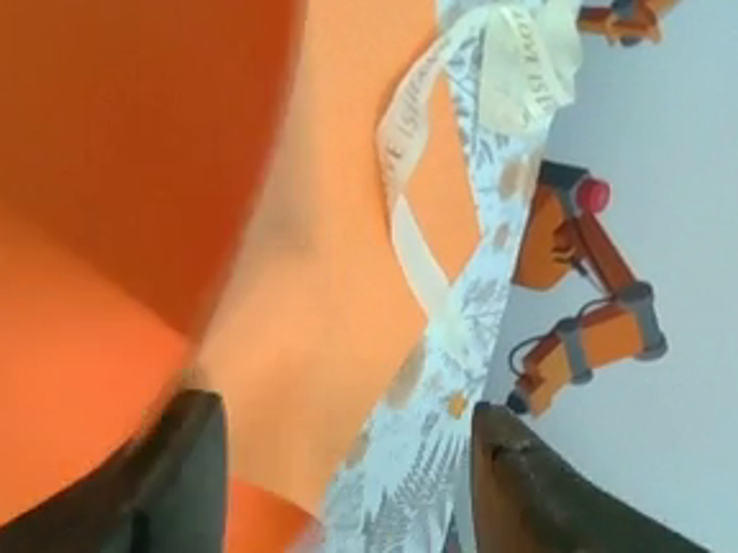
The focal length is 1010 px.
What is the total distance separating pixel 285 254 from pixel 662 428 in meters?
0.361

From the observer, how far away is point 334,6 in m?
0.423

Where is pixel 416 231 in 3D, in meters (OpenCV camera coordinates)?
(0.025, -0.024, 0.539)

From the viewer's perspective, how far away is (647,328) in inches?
27.53

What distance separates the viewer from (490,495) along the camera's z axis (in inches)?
4.40

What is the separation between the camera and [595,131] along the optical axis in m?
0.722

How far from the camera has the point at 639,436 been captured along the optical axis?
698mm

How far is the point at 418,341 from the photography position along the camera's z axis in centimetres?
57.8

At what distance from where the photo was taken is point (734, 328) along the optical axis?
671 millimetres

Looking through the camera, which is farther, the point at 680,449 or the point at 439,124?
the point at 680,449

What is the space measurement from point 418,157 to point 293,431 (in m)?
0.154

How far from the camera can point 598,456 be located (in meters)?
0.712

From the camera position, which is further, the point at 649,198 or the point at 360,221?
the point at 649,198

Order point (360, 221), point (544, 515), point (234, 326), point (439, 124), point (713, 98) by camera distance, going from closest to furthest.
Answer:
1. point (544, 515)
2. point (234, 326)
3. point (360, 221)
4. point (439, 124)
5. point (713, 98)

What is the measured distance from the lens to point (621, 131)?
0.713 meters

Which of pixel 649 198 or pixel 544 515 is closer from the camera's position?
pixel 544 515

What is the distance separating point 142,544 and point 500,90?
0.487 m

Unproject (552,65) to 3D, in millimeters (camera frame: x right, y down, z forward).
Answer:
(109, -126, 602)

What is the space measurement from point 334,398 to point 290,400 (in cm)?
4.0

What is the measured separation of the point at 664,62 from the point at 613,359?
0.209 meters

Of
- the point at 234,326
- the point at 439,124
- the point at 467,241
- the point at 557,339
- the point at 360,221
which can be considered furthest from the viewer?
the point at 557,339

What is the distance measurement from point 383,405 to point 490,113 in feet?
0.566

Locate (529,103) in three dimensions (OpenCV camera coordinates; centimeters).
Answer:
(9.0, -9.7, 56.7)
